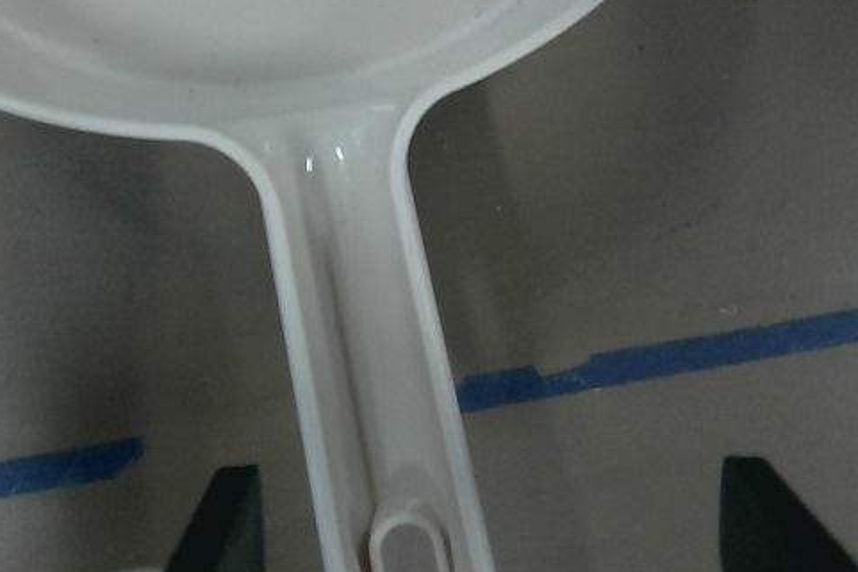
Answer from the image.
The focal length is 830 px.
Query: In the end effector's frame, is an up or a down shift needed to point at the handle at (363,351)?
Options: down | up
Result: up
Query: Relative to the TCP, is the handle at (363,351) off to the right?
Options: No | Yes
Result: No
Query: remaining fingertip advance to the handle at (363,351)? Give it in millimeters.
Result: 6 mm
